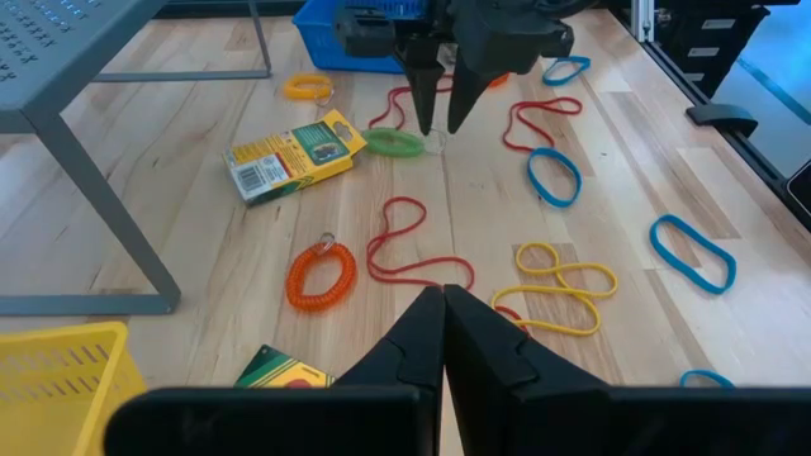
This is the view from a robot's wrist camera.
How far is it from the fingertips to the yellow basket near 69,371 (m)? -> Close to 0.228 m.
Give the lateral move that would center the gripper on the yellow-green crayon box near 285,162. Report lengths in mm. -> Best guess: 117 mm to the left.
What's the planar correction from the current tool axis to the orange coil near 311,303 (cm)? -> The gripper should go 7.5 cm to the left and 8.1 cm down.
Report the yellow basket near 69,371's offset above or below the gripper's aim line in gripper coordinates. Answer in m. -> The gripper should go 0.090 m down.
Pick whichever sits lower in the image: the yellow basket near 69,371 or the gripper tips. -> In the image, the yellow basket near 69,371 appears lower than the gripper tips.
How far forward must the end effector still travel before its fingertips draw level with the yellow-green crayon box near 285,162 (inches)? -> Roughly 10.1 in ahead of the tips.
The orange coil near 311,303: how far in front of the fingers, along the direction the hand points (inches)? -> About 5.6 in.
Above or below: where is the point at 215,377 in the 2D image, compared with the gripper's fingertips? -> In the 2D image, the point at 215,377 is below the gripper's fingertips.
